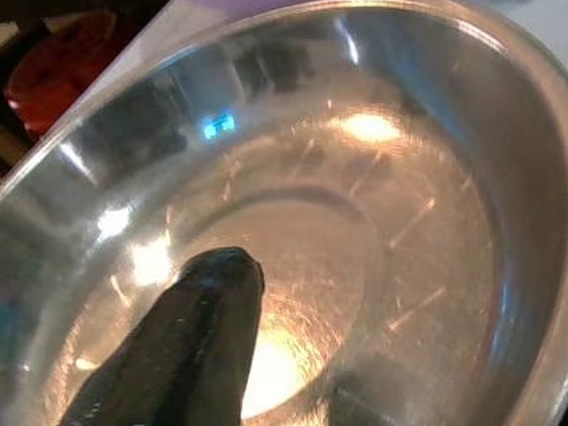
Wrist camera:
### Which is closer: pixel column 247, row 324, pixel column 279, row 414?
pixel column 247, row 324

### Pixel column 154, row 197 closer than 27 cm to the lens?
yes

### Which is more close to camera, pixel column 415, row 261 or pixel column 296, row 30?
pixel column 415, row 261

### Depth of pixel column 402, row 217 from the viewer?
around 13.3 cm

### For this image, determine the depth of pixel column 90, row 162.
around 18.7 cm

